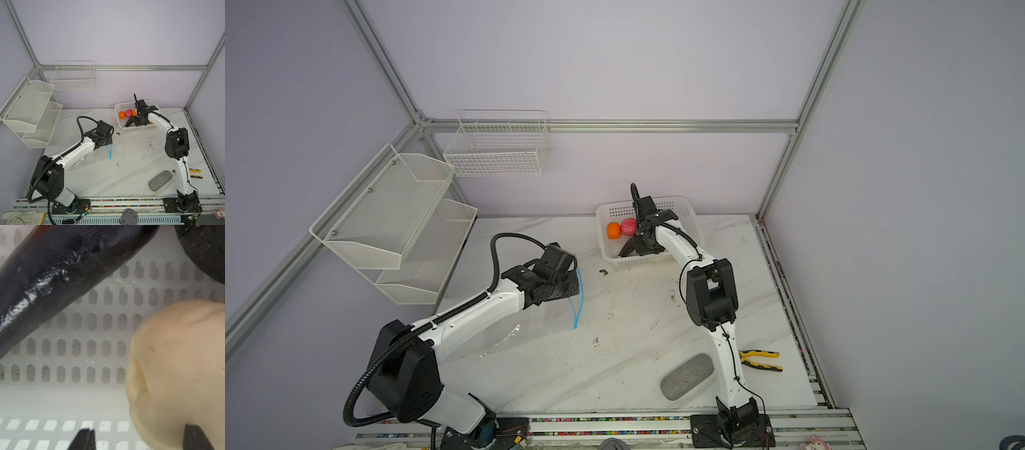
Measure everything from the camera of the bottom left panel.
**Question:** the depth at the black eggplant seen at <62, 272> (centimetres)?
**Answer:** ~12 centimetres.

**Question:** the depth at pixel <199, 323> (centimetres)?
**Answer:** ~11 centimetres.

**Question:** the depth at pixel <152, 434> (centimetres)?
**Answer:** ~11 centimetres.

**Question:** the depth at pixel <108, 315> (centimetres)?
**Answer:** ~17 centimetres.

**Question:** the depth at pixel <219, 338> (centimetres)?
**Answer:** ~10 centimetres.

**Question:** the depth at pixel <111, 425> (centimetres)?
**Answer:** ~18 centimetres.

